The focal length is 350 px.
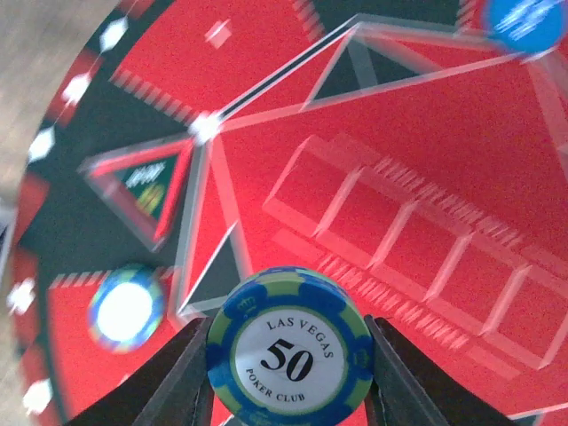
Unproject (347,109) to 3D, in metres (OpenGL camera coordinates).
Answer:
(0.040, 0.063, -0.212)

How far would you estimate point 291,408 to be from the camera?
82 mm

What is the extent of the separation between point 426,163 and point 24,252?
0.25m

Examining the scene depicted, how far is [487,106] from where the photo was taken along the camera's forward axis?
0.21 meters

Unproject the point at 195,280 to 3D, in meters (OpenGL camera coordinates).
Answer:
(-0.052, -0.040, -0.206)

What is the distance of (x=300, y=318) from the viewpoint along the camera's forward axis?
81mm

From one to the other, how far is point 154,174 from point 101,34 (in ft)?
0.33

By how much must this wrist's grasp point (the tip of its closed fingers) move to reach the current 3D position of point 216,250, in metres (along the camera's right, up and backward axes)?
(-0.041, 0.012, -0.112)

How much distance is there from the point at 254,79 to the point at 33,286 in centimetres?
18.6

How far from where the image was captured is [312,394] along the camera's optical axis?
3.22 inches

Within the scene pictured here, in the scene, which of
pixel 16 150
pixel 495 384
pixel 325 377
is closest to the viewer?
pixel 325 377

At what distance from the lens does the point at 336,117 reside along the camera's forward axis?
212 mm

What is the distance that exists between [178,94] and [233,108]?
0.119 ft

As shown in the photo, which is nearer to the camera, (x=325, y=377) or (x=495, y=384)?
(x=325, y=377)

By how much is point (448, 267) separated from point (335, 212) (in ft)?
0.24

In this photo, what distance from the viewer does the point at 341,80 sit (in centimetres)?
21.4

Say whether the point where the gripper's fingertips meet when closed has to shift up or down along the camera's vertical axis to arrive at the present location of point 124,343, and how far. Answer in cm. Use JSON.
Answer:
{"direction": "down", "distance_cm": 3.7}

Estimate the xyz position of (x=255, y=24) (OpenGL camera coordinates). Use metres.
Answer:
(-0.017, 0.120, -0.219)

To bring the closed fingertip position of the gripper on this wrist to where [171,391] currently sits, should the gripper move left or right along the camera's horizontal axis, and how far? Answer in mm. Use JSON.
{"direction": "left", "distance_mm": 22}

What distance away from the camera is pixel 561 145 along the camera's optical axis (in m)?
0.21

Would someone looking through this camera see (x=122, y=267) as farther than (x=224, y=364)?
Yes

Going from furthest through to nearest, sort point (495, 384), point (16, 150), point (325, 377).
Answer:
point (16, 150) > point (495, 384) > point (325, 377)

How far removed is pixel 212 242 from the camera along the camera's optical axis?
208 mm

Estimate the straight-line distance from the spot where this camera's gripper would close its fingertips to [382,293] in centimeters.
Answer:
12.2

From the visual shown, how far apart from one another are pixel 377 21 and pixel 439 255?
150 millimetres

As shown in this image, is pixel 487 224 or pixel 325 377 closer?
pixel 325 377

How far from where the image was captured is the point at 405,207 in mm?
206
